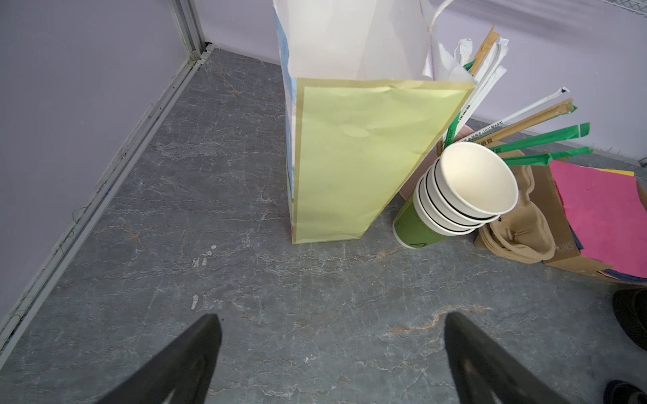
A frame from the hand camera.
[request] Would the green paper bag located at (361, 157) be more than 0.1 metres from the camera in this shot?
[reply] Yes.
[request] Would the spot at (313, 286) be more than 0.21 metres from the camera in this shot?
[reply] Yes.
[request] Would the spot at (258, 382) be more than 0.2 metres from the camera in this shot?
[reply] Yes.
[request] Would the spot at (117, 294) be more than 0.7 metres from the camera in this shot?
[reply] No.
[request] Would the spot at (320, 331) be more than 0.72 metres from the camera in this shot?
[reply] No.
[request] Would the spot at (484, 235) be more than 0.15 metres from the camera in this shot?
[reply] Yes.
